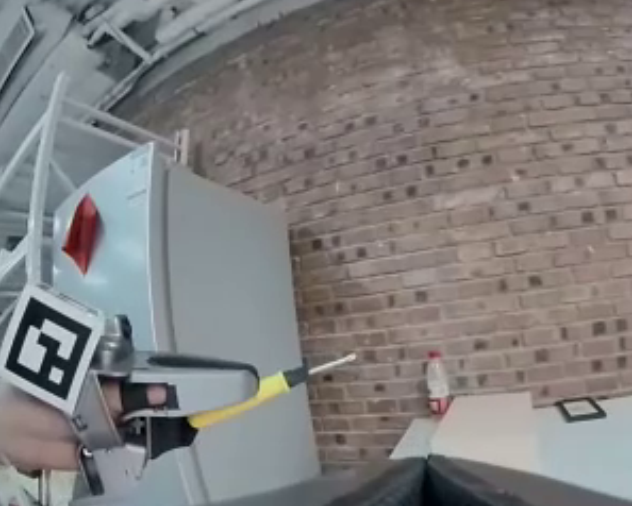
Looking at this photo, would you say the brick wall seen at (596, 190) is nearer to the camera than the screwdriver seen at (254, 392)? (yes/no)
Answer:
no
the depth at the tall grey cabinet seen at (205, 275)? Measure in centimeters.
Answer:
The tall grey cabinet seen at (205, 275) sits about 79 centimeters away.
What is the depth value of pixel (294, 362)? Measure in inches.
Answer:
41 inches.
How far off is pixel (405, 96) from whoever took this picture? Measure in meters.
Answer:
About 1.10 meters from the camera.
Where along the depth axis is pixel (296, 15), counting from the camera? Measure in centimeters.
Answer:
The camera is 142 centimeters from pixel (296, 15).
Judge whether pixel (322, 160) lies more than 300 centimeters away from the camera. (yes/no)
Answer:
no
